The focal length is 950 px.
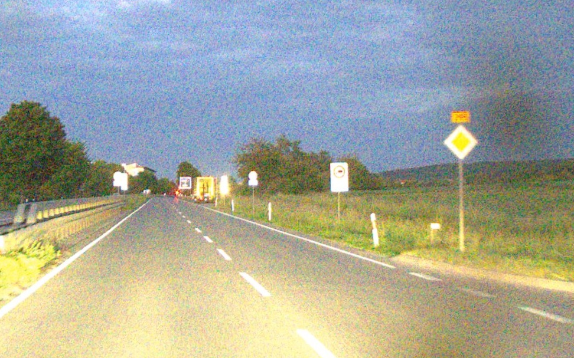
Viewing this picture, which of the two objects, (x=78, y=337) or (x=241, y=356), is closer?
(x=241, y=356)

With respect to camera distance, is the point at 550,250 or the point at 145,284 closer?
the point at 145,284

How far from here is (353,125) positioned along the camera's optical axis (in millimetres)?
44554

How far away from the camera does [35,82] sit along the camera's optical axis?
36.4ft

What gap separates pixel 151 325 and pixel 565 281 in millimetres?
8710

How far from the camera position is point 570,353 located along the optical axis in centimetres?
963

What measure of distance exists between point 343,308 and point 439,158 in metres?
10.5

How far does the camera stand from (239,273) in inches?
690

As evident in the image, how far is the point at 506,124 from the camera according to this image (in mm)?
22640

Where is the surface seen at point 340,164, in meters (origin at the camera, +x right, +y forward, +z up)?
(2.48, 44.87, 0.65)

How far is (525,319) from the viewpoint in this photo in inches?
478

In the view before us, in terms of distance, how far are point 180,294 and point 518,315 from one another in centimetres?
467

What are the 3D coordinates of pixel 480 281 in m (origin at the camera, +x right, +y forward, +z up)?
(3.40, 17.22, -1.73)

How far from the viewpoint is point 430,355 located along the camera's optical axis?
364 inches

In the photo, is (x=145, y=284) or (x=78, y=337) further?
(x=145, y=284)

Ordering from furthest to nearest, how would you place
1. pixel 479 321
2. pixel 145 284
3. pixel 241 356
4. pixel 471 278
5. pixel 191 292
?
pixel 471 278 → pixel 145 284 → pixel 191 292 → pixel 479 321 → pixel 241 356

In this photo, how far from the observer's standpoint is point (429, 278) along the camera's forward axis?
58.2 ft

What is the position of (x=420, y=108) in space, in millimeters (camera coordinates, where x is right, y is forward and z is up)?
(3114, 22768, 1581)

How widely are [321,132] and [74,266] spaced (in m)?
27.4

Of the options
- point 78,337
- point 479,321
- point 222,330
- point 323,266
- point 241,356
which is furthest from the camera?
point 323,266

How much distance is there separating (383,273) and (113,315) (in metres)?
8.26

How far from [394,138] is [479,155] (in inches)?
82.3

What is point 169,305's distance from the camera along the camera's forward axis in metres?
12.4
